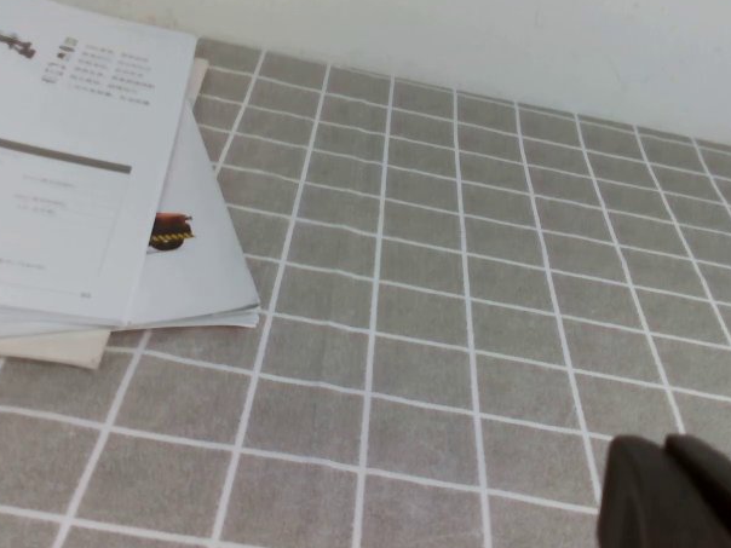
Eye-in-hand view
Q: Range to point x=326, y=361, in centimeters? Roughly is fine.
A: Close to 33 centimeters.
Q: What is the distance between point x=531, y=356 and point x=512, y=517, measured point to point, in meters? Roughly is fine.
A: They're about 0.09 meters apart.
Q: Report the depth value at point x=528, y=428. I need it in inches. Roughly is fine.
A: I'd estimate 13 inches.
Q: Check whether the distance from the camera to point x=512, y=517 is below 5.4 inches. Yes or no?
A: No.
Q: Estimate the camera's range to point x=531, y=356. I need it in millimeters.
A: Somewhere near 360 millimeters.
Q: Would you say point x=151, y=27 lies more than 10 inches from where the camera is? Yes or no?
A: Yes.
